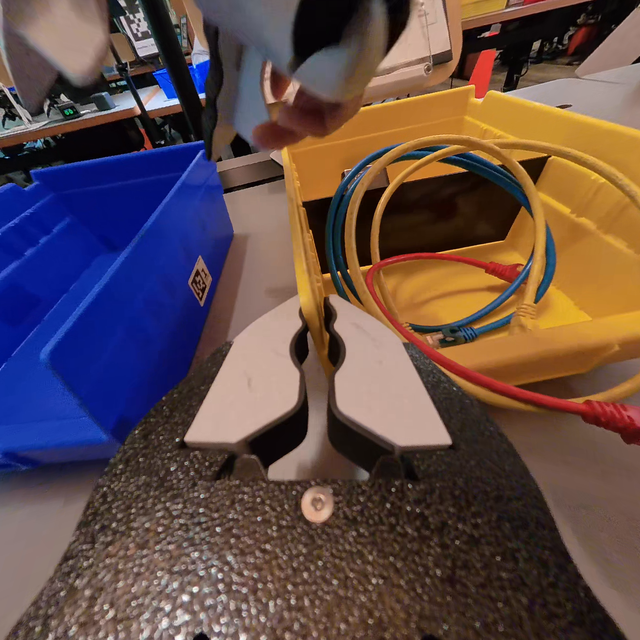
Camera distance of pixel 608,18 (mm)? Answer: Estimated at 2448 millimeters.
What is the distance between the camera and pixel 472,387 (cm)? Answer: Roughly 11.7 centimeters.
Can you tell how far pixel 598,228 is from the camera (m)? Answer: That's 0.179 meters.
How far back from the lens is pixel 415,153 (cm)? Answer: Approximately 19.7 centimeters.
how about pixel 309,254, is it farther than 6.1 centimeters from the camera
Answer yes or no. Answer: yes
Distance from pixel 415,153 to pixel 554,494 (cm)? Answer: Best guess: 22.4 centimeters.
